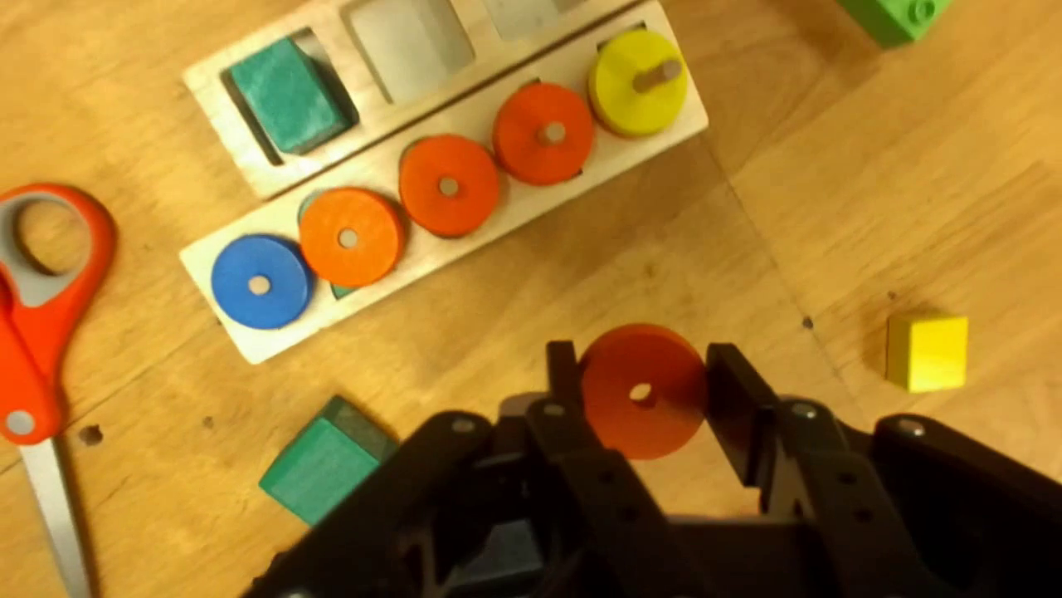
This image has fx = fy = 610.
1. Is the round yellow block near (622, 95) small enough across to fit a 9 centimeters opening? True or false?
true
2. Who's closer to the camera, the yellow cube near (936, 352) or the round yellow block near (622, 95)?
Looks like the round yellow block.
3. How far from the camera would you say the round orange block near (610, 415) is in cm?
Depth: 16.4 centimeters.
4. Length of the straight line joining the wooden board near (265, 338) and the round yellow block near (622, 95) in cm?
Around 16.8 centimeters, point to point.
